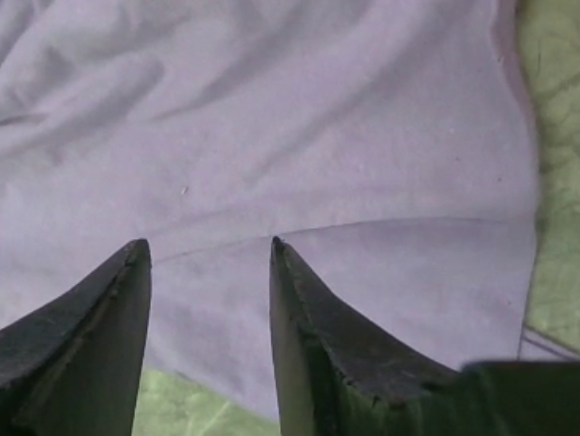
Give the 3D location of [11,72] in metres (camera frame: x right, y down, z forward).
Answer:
(-0.118, -0.062, 0.251)

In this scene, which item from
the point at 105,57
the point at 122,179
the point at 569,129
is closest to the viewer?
the point at 569,129

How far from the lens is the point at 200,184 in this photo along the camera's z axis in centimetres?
25.0

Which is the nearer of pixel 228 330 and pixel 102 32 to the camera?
pixel 102 32

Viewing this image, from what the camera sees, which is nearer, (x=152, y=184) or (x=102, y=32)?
(x=102, y=32)

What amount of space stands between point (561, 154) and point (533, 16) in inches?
1.75

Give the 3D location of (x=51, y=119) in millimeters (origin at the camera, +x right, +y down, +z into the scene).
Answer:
(-105, -43, 263)

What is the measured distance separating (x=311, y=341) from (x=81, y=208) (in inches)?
8.26

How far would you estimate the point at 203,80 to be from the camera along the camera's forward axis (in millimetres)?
238

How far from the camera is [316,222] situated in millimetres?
237

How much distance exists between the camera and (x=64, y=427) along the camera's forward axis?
7.8 centimetres

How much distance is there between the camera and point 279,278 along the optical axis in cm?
12.6

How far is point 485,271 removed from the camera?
0.221m

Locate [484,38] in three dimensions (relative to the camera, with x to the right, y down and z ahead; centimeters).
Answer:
(6.2, -5.8, 20.3)

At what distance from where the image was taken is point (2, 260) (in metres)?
0.296

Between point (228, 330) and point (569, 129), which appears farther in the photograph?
point (228, 330)

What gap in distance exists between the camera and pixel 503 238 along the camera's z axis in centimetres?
21.6

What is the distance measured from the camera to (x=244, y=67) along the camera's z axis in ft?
0.746

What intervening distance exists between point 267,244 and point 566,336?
0.353 ft

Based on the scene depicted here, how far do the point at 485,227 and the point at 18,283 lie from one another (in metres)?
0.215

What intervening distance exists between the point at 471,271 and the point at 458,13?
3.42 inches

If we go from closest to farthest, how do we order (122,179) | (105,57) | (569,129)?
(569,129)
(105,57)
(122,179)

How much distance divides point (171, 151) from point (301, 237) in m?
0.064
